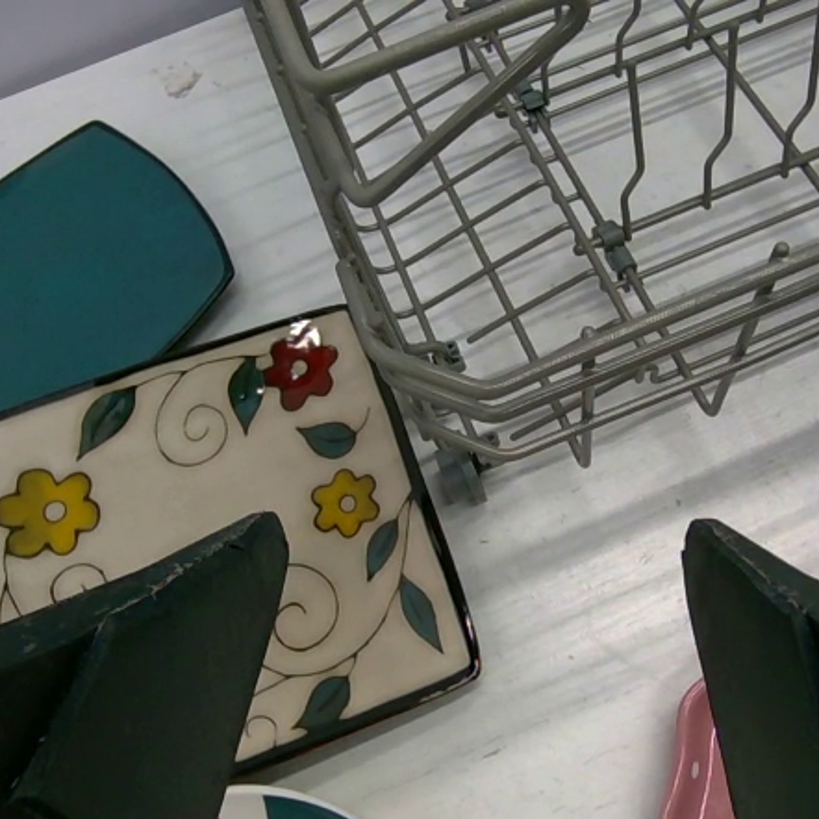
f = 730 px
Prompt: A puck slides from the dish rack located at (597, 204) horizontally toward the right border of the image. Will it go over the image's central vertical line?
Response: No

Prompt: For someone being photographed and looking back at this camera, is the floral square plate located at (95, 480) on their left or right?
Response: Right

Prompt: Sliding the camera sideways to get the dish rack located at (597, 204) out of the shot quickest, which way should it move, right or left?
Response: Left

